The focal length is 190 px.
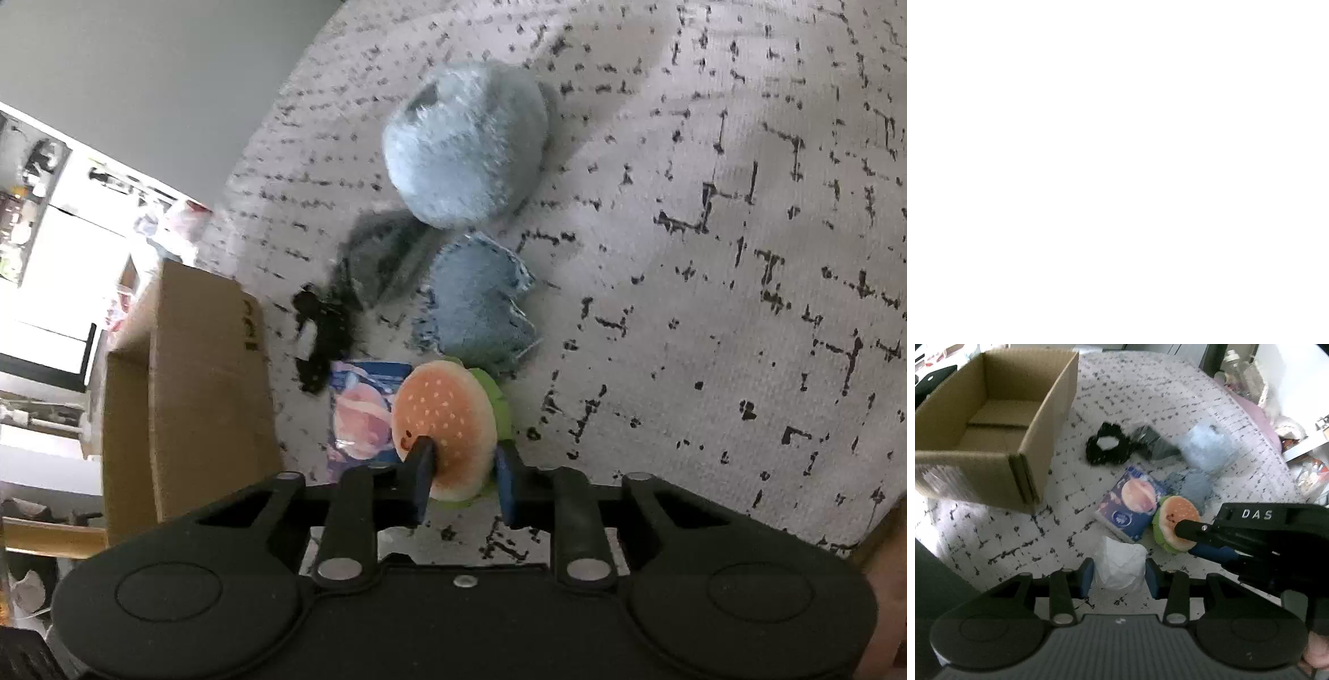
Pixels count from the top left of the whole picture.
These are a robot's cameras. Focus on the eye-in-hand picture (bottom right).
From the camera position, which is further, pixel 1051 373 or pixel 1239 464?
pixel 1239 464

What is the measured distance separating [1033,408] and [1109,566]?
25.2 centimetres

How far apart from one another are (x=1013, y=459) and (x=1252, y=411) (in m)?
0.720

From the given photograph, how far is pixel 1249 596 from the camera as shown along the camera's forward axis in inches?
2.56

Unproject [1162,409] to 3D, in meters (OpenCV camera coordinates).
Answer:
(0.079, -0.202, 0.314)

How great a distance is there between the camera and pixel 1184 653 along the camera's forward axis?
0.042 metres

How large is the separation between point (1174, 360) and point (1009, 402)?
49.9 cm

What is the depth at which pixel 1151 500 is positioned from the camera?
198 mm

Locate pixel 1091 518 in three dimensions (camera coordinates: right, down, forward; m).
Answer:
(-0.030, 0.002, 0.202)

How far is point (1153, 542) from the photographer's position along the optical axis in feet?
0.681

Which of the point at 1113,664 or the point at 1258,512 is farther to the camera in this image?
the point at 1258,512

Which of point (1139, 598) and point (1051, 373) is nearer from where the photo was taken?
point (1139, 598)

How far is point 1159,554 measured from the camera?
8.09 inches

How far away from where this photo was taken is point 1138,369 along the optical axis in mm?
350

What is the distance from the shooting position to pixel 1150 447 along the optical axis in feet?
0.762

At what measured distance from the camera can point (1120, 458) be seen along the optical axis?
22.8cm

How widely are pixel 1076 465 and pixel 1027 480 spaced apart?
104 mm

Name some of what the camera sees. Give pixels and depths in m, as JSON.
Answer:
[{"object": "open cardboard box", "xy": [1039, 429], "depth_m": 0.126}, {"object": "crumpled white tissue", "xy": [1121, 566], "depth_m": 0.131}, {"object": "plush burger", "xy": [1177, 520], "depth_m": 0.185}]
